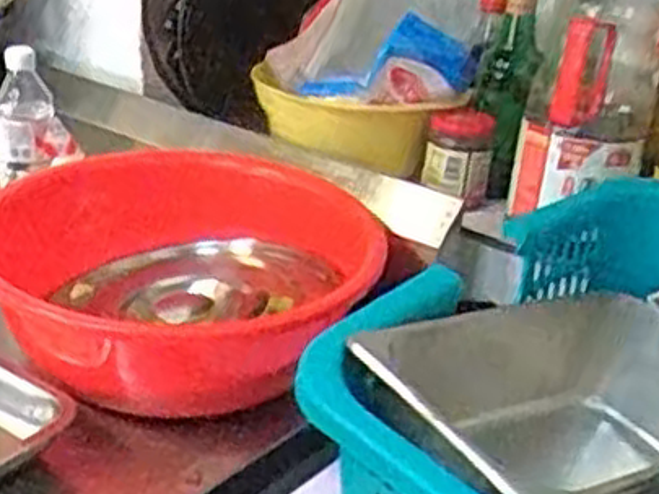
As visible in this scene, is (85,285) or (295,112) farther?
(295,112)

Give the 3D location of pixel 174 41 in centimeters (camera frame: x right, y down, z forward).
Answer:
(-18.5, -24.7, 124.1)

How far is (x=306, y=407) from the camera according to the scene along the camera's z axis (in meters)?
0.65

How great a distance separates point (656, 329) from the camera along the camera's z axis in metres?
0.89

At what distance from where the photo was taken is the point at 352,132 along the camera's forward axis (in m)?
1.17

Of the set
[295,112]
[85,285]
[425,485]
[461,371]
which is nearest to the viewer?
[425,485]

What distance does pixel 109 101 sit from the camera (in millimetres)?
1335

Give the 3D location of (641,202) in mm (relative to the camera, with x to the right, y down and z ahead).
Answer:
(266, -38, 953)

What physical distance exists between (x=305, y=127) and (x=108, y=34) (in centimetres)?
31.3

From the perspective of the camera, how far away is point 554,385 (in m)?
0.94

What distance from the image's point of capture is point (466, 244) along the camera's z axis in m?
1.08

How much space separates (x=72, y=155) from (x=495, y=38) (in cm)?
54.1

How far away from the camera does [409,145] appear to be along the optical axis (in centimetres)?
115.5

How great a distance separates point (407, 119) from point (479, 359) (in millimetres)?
305

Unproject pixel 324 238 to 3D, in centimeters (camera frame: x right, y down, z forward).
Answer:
(-0.7, -0.9, 109.9)

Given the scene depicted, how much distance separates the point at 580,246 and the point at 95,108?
2.176 ft

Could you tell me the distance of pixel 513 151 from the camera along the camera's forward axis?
1107mm

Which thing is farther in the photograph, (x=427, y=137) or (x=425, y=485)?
(x=427, y=137)

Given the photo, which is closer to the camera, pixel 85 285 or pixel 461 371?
pixel 461 371

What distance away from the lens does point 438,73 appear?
1151 millimetres

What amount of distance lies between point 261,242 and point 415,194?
0.550 ft

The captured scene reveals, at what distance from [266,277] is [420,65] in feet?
0.91

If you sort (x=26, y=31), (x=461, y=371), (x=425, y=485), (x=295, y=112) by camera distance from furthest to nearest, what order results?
(x=26, y=31), (x=295, y=112), (x=461, y=371), (x=425, y=485)
